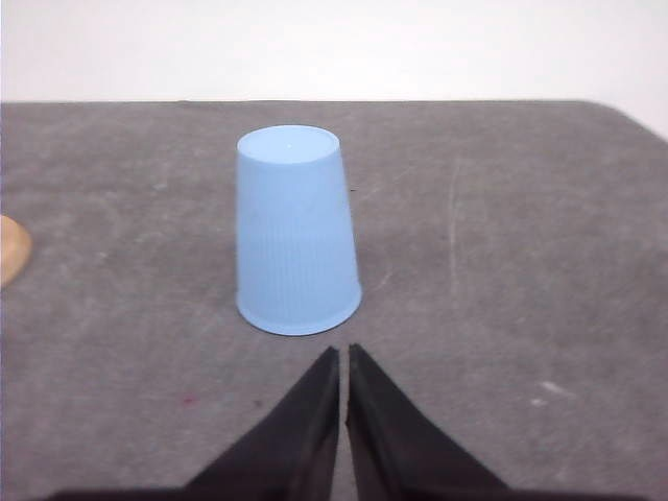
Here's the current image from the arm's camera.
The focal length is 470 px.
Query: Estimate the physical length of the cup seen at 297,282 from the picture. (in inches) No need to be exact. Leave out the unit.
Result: 5
